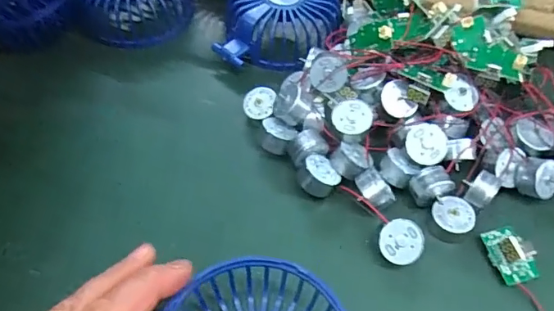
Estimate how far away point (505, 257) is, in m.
0.258
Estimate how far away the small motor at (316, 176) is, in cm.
28.3
